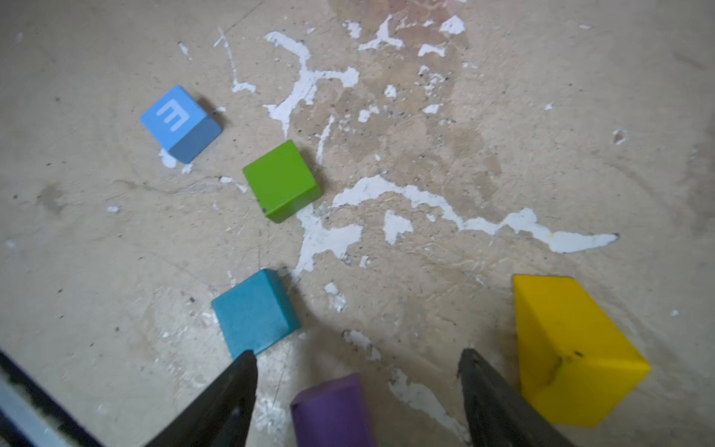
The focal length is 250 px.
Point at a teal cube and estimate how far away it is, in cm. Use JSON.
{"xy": [255, 313], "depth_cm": 11.3}
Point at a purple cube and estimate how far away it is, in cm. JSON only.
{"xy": [330, 410], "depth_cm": 10.1}
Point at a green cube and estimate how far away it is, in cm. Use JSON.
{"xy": [281, 181], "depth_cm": 12.6}
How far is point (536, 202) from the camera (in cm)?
13.0
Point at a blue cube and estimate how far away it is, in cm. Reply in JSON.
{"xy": [180, 124], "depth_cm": 13.9}
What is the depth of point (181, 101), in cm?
14.2
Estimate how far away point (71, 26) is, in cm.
18.3
